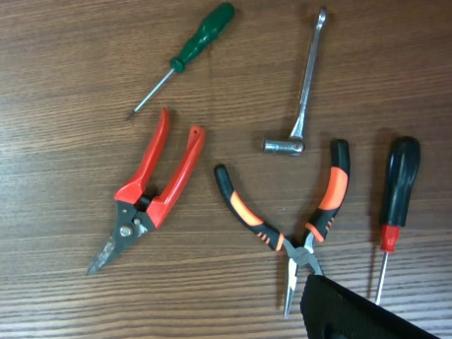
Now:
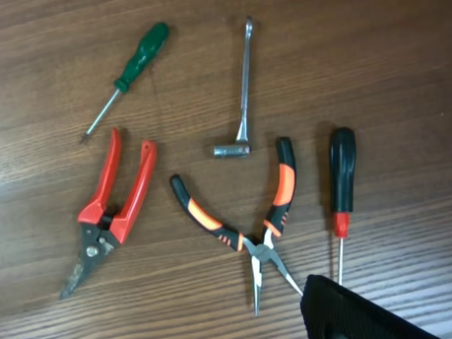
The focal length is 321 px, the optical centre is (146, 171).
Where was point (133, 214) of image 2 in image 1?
[172, 199]
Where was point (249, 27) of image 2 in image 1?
[322, 17]
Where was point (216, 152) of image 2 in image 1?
[267, 146]
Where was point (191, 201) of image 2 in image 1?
[234, 194]
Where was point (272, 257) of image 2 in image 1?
[310, 262]
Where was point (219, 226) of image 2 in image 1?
[259, 223]
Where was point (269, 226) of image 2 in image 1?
[312, 230]
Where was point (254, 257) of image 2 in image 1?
[292, 260]
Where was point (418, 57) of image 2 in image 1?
out of view
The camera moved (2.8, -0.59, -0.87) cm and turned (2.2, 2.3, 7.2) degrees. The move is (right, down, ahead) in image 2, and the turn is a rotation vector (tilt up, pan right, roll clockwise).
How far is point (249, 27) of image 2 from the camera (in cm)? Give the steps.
Same point in image 1: (322, 17)
Lens distortion: small
Without the rotation = (322, 17) rotated by (-2.2, -2.3, -7.2) degrees = (284, 16)
Parallax in x = 284 - 249 = 35 px
Pixels from centre = 284 - 146 = 138 px
Depth = (focal length * move right - pixels from centre * move ahead) / parallax = (321 * 2.8 - 138 * (-0.87)) / 35 = (898.8 - (-120.06)) / 35 = 1018.86 / 35 = 29.1 cm
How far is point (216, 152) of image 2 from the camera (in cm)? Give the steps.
Same point in image 1: (267, 146)
Lens distortion: small
Without the rotation = (267, 146) rotated by (-2.2, -2.3, -7.2) degrees = (249, 145)
Parallax in x = 249 - 216 = 33 px
Pixels from centre = 249 - 146 = 103 px
Depth = (focal length * move right - pixels from centre * move ahead) / parallax = (321 * 2.8 - 103 * (-0.87)) / 33 = (898.8 - (-89.61)) / 33 = 988.41 / 33 = 30.0 cm
